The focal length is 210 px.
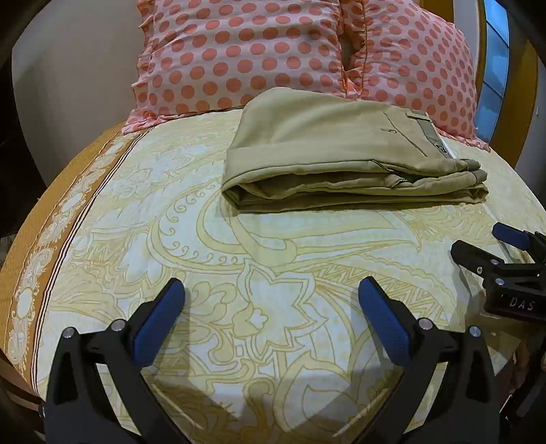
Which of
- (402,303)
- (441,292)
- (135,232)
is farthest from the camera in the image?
(135,232)

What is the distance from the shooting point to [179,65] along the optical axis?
0.277m

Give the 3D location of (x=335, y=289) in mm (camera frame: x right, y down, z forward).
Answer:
(36, 38, 111)

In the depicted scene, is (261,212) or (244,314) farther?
(261,212)

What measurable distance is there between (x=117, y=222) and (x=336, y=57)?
0.460 m

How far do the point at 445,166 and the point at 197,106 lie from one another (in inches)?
15.86

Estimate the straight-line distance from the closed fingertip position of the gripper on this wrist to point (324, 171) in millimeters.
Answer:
80

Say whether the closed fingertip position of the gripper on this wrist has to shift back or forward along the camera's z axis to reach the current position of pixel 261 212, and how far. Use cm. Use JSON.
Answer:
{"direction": "forward", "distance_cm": 2.2}

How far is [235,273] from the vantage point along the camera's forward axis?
11.9 centimetres

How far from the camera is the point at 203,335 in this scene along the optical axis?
9.3cm

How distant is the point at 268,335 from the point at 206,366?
0.118 ft

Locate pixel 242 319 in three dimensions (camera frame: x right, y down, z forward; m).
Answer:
(-0.016, 0.050, 0.100)

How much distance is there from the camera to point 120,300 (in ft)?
0.331

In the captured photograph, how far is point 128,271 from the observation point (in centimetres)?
11.6

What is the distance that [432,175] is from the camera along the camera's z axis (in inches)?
5.91

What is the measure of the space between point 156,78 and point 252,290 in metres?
0.423

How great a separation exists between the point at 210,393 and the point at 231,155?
172 millimetres

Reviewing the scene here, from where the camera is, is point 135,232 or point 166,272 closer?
point 166,272

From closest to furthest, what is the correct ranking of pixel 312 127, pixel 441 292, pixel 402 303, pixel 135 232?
pixel 402 303
pixel 441 292
pixel 135 232
pixel 312 127

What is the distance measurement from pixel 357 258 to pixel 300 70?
35.2cm

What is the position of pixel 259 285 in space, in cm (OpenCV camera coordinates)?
(-0.7, 3.5, 11.4)

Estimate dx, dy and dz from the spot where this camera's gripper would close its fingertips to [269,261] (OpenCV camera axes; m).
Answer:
(-0.002, -0.012, -0.006)

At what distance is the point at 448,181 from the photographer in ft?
0.487

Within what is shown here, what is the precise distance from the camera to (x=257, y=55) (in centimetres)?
28.6

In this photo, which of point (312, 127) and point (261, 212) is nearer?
point (261, 212)

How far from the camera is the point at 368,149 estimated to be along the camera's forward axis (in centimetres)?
15.4

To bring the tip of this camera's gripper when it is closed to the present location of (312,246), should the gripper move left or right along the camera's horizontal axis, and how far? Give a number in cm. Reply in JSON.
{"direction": "right", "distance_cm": 2.6}
